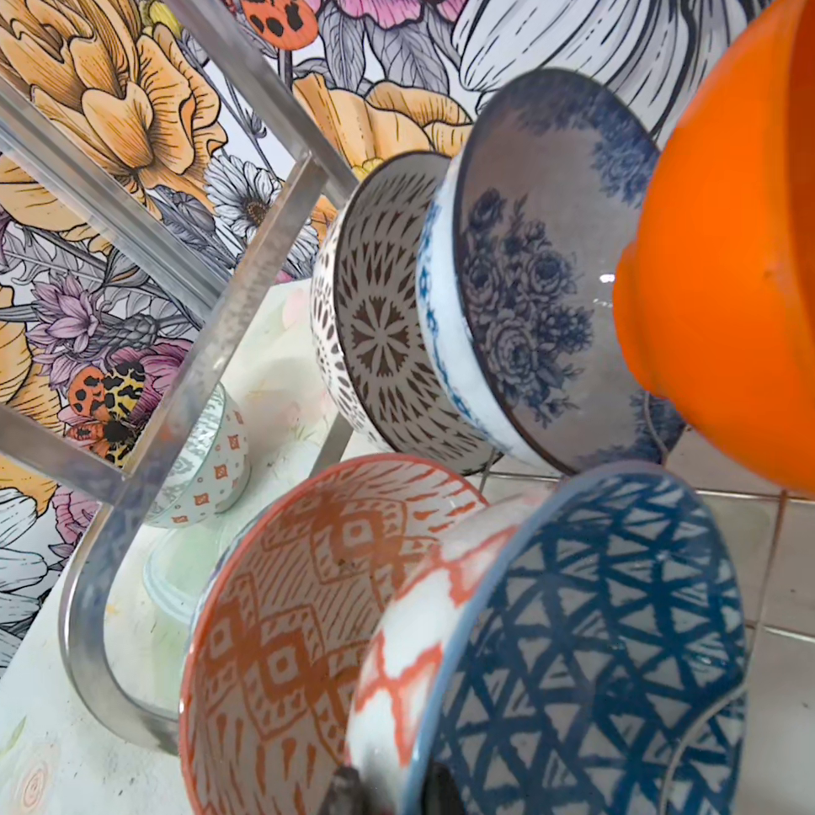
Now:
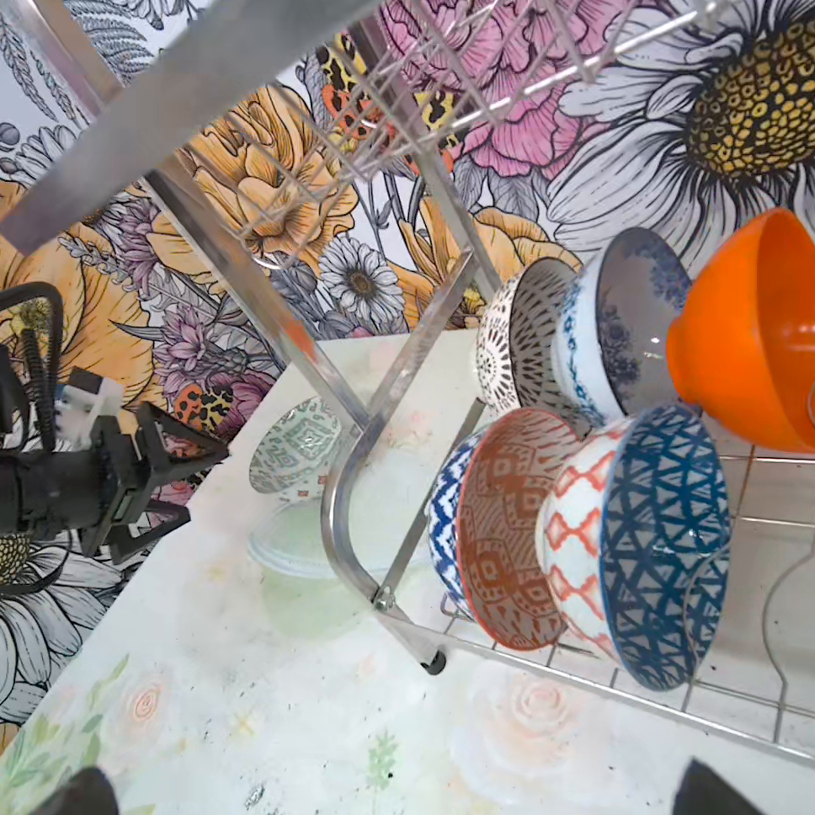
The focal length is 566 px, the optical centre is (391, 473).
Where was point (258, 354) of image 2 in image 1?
[169, 318]
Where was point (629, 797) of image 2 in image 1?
out of view
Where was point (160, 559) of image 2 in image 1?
[64, 589]
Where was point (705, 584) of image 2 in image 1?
[699, 756]
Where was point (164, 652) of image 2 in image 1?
[55, 719]
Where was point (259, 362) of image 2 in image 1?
[173, 327]
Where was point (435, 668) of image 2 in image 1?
hidden
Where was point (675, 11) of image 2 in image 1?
out of view
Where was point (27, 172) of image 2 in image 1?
out of view
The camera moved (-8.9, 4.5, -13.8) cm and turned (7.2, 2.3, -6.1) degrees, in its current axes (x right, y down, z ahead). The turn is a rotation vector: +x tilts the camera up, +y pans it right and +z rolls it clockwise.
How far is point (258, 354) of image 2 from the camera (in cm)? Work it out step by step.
In image 1: (169, 318)
Lens distortion: small, but non-square pixels can throw off triangulation
Depth by eye: about 85.2 cm
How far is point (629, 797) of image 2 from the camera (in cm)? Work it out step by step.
In image 1: out of view, so can't triangulate
Depth by eye: about 28.5 cm
